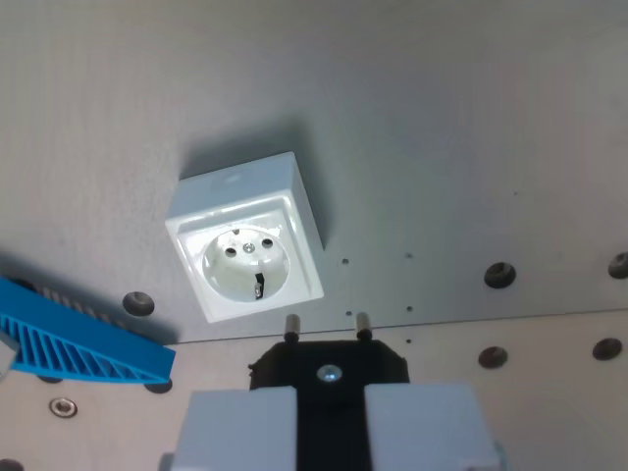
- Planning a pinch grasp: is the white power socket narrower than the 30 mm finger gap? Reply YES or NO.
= NO
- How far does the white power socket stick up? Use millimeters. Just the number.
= 51
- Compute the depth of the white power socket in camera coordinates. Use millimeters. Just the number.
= 289
